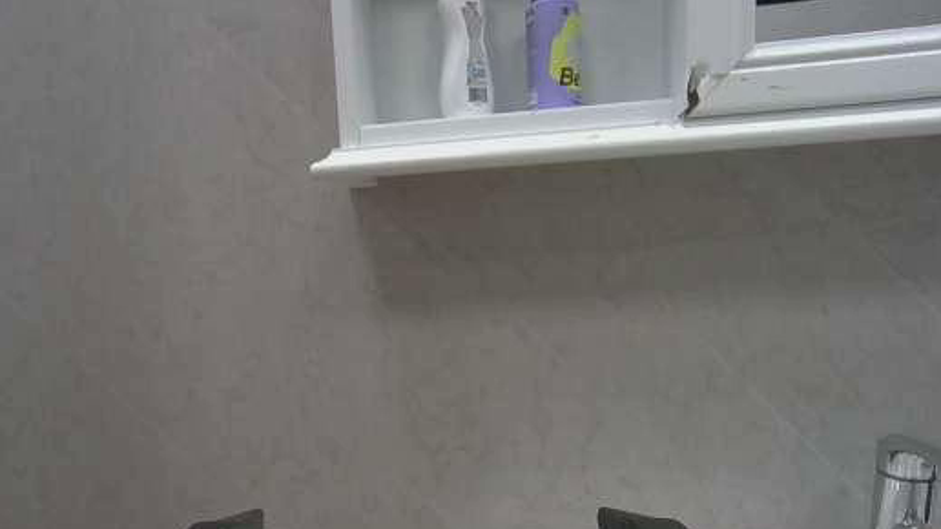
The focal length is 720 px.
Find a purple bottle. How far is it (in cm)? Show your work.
Location: (551, 15)
Opposite edges: (527, 35), (580, 35)
Size in pixels = 580 - 527 = 53 px
Real size ≈ 4.3 cm
Distance from the camera = focal length · real size / size in pixels = 720 · 4.3 / 53 = 58.4 cm
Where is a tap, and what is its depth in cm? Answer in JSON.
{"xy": [909, 466], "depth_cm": 56.1}
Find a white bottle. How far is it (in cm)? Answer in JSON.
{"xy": [467, 79], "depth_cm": 59.5}
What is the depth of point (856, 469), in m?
0.656
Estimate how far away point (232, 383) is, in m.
0.754
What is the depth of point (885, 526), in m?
0.579
